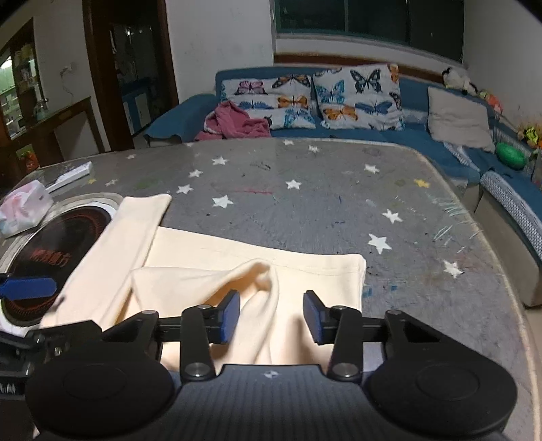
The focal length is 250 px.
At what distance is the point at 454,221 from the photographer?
10.49 inches

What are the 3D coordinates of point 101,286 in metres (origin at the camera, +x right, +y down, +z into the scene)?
(-0.173, 0.052, 0.211)

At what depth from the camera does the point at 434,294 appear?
0.635ft

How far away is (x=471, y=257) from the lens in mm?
219

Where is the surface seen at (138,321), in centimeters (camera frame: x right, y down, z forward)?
(-4.8, 3.1, 7.8)

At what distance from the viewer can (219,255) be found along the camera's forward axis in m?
0.24

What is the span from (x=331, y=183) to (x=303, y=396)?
0.32 meters

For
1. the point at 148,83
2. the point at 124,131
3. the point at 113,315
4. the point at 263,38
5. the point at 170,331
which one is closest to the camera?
the point at 170,331

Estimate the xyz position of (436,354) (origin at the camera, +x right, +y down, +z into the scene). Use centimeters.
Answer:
(4.5, 3.3, 5.2)

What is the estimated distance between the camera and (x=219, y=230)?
0.27 meters

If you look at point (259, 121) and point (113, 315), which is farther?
point (259, 121)

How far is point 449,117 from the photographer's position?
4.371ft

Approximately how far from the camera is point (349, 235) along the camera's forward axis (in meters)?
0.26

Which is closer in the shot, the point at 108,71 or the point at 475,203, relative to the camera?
the point at 475,203

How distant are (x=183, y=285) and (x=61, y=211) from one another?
14.57 inches

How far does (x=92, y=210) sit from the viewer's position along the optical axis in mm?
335

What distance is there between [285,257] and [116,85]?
102.34 inches

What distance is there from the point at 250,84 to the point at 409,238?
5.183 ft

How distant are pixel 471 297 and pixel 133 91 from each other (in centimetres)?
335.3

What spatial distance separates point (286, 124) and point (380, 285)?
1.35m

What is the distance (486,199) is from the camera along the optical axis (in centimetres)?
104.1

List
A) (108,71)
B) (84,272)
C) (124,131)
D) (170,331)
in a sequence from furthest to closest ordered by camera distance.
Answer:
(124,131)
(108,71)
(84,272)
(170,331)
